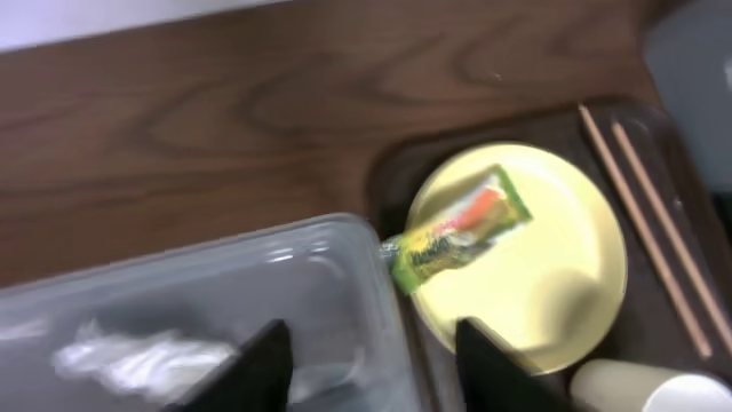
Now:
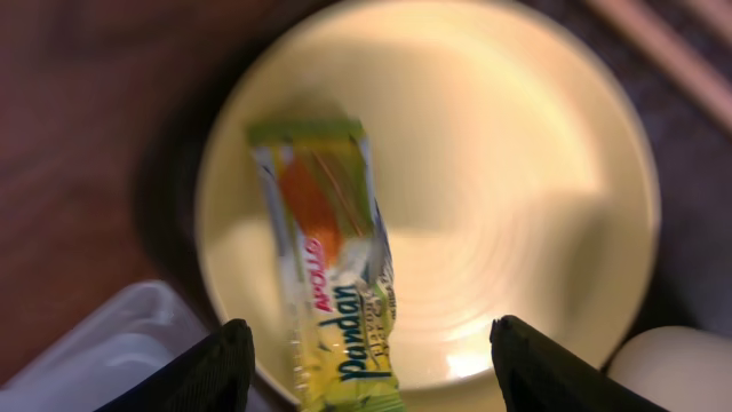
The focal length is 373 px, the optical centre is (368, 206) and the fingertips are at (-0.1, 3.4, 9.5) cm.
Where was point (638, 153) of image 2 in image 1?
[622, 264]
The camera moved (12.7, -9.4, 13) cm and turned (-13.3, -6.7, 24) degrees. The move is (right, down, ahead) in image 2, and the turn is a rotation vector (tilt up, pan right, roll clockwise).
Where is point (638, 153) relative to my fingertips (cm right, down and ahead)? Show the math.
Match in image 1: (622, 264)
Lens distortion: small
Corrected for the turn = (622, 264) rotated by (13.3, 6.7, -24) degrees = (681, 49)
Parallax in y = 49 − 153 = -104 px
Pixels from centre = 49 − 206 = -157 px
Depth = (focal length × move down − pixels from centre × move ahead) / parallax = (373 × (-9.4) − (-157) × 13) / (-104) = (-3506.2 − (-2041)) / (-104) = -1465.2 / (-104) = 14.1 cm
Right of the camera = (x − centre x) × depth / focal length = (638 − 368) × 14.1 / 373 = 10.2 cm
Down from the camera = (y − centre y) × depth / focal length = (153 − 206) × 14.1 / 373 = -2.0 cm
From the fingertips = (right, down, depth) − fingertips = (10.2, -2.0, 14.1) − (-0.1, 3.4, 9.5) = (10.3, -5.4, 4.6) cm
Between the fingers? no
